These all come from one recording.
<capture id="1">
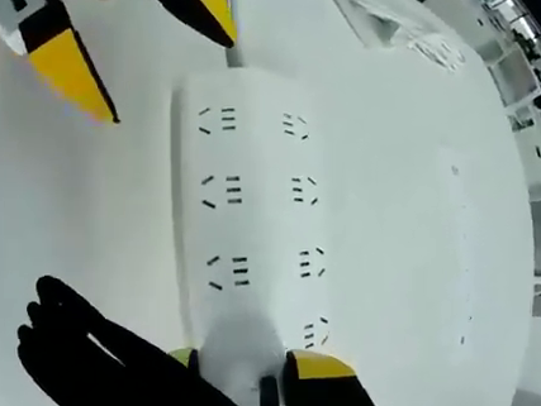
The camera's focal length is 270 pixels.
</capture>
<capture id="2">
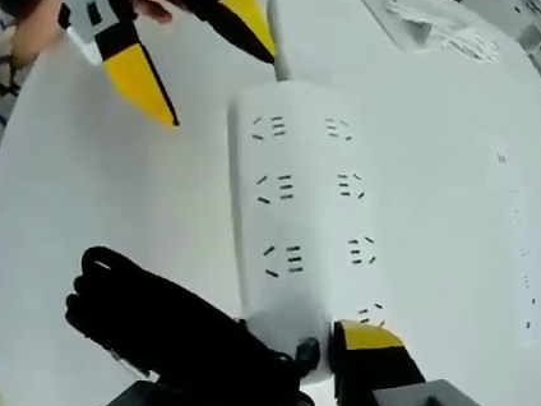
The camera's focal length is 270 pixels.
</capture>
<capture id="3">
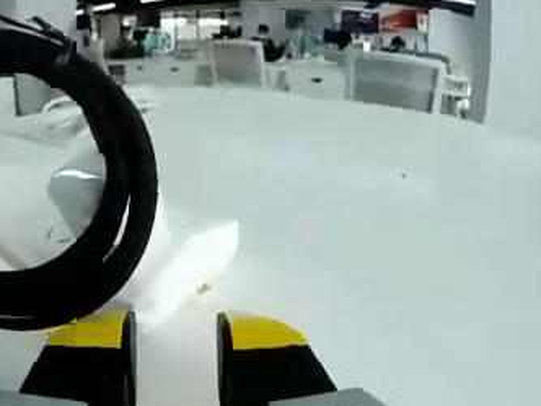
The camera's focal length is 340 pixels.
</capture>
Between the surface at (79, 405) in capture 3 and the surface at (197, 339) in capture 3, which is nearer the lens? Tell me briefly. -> The surface at (79, 405) in capture 3, I think.
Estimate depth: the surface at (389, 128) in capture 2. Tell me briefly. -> I'd say 24.2 centimeters.
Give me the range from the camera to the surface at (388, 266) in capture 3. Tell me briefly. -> About 22.1 centimeters from the camera.
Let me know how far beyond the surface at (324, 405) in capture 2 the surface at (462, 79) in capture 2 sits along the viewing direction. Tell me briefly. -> Around 13.1 centimeters, I think.
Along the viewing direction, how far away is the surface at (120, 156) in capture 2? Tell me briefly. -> Somewhere near 19.4 centimeters.
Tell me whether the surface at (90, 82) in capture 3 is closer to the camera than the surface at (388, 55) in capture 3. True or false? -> true
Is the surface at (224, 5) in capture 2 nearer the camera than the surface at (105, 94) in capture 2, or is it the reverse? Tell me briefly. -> The surface at (224, 5) in capture 2, it seems.
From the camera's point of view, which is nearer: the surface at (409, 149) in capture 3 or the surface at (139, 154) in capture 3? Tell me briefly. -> It's the surface at (139, 154) in capture 3.
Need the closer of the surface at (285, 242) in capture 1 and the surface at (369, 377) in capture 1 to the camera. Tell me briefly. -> The surface at (285, 242) in capture 1 is closer.
